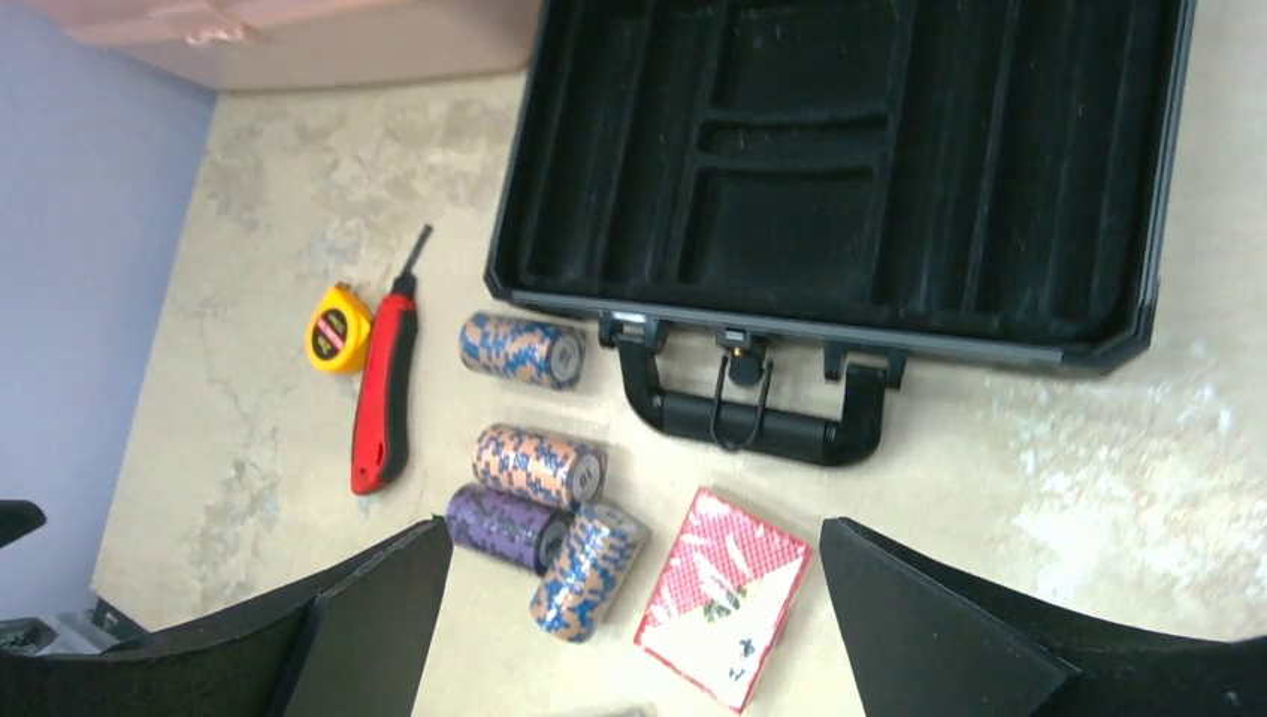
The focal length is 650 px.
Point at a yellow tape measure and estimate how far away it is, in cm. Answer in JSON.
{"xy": [341, 321], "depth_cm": 47.9}
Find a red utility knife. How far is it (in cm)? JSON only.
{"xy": [380, 432], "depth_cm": 44.6}
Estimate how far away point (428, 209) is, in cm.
48.3
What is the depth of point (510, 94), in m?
0.462
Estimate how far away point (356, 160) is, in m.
0.528
